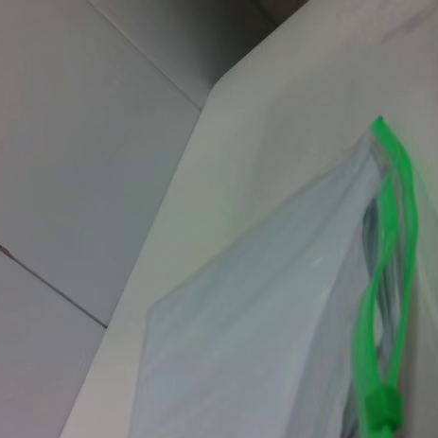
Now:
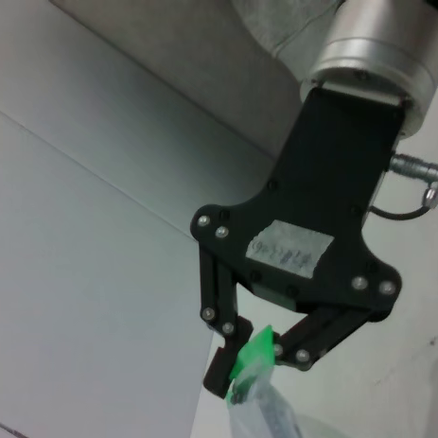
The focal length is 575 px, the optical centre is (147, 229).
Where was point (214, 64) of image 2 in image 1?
out of view
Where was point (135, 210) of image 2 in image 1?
[114, 37]
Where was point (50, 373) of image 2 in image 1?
[9, 179]
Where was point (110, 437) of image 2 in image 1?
[61, 246]
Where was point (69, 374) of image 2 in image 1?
[28, 183]
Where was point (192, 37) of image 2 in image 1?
out of view
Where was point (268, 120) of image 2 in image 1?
out of view
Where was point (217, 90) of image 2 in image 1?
out of view
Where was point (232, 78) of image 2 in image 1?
out of view
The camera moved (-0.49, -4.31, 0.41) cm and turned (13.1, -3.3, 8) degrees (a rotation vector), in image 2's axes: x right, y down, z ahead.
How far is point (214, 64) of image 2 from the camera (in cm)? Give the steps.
Match in image 1: out of view, so can't triangulate
Depth by eye ≈ 112.4 cm
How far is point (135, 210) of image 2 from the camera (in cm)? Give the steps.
Match in image 1: (114, 37)
Lens distortion: small
Without the rotation = (114, 37) rotated by (-13.1, 3.3, -8) degrees = (132, 179)
Parallax in y = 179 − 210 = -31 px
Pixels from centre = 179 − 229 = -50 px
Depth = (focal length × move down − pixels from centre × move ahead) / parallax = (575 × (-4.31) − (-50) × 0.41) / (-31) = (-2478.25 − (-20.5)) / (-31) = -2457.75 / (-31) = 79.3 cm
